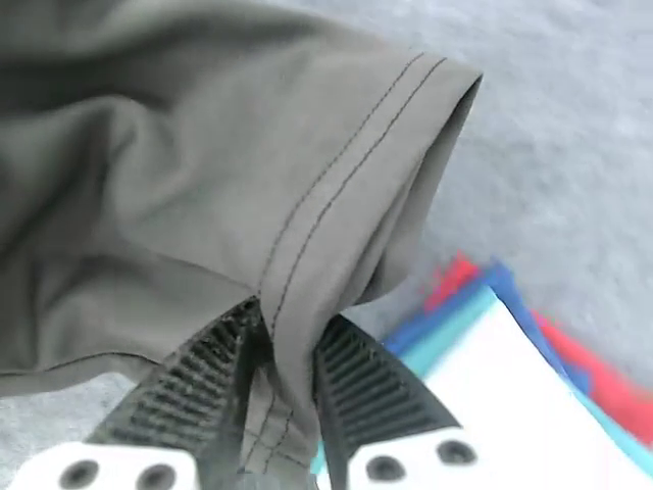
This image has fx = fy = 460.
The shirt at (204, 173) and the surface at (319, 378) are 105 millimeters apart.
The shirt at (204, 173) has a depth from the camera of 177 millimeters.
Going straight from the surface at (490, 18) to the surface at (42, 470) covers 333 millimeters.
